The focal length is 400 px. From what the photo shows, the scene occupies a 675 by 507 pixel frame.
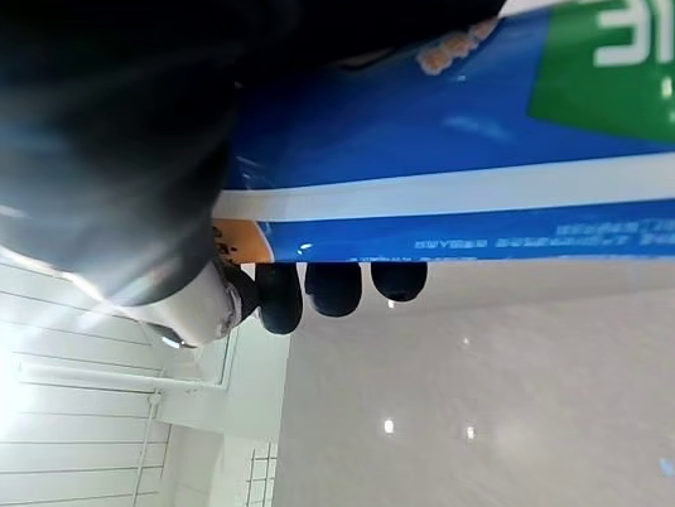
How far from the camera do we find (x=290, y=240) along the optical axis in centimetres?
9.3

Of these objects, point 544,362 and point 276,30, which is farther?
point 544,362

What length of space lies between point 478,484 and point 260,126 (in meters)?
1.30

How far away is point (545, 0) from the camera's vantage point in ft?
1.56

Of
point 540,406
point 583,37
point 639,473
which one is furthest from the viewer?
point 540,406

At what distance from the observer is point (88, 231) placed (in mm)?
63

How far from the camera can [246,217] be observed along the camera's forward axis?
0.296ft

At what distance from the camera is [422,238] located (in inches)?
3.41

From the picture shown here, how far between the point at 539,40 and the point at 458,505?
4.349ft

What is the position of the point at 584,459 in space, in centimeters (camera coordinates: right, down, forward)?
(60.3, 50.9, 102.8)

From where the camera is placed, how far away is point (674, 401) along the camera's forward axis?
38.65 inches

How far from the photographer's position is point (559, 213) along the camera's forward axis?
79mm

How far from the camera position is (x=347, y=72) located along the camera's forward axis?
83 mm

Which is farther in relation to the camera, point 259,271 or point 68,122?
point 259,271

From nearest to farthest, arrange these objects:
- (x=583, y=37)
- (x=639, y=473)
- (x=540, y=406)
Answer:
(x=583, y=37) → (x=639, y=473) → (x=540, y=406)

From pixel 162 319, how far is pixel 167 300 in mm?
10

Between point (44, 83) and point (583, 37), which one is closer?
point (44, 83)

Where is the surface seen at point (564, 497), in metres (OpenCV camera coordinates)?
(0.557, 0.604, 1.022)

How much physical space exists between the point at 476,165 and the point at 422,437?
1325 mm

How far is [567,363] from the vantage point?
1110 mm

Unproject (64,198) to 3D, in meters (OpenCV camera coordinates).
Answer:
(-0.042, -0.009, 0.058)

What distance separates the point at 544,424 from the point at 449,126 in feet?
4.04

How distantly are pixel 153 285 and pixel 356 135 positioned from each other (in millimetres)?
50
